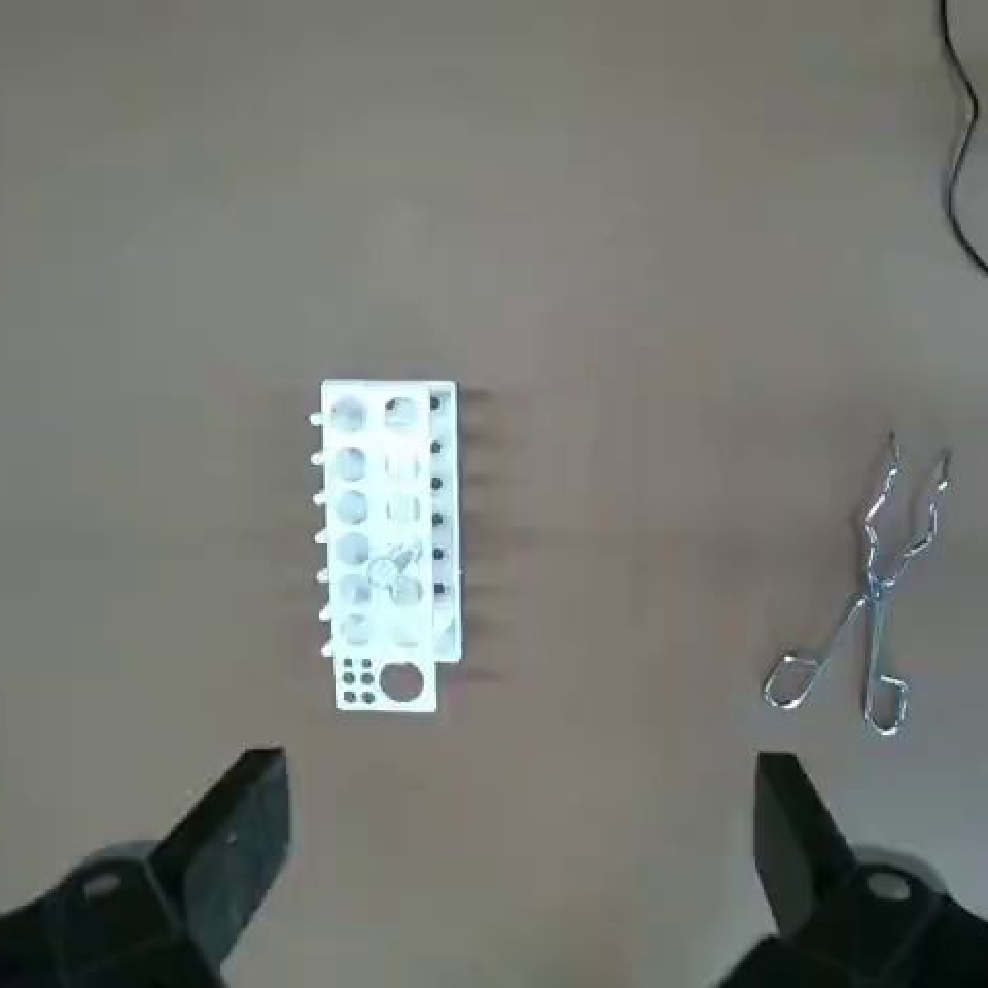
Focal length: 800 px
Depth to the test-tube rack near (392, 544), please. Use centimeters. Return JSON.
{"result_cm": 52.8}
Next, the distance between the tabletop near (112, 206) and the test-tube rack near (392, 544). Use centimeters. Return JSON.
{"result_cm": 33.8}
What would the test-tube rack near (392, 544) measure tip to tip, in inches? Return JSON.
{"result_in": 8.8}
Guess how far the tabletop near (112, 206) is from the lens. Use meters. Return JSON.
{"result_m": 0.587}
